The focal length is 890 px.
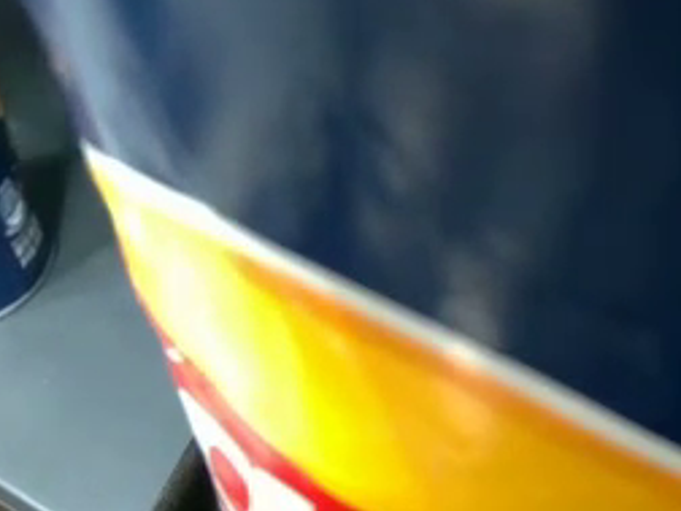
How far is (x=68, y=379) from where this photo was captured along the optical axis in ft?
1.045

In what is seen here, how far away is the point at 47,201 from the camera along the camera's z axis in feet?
1.190

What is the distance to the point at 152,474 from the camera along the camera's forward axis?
11.63 inches

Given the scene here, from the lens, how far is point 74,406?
31.2cm

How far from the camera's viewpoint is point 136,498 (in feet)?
0.955

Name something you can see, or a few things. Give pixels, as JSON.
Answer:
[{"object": "held canister", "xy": [617, 377]}]
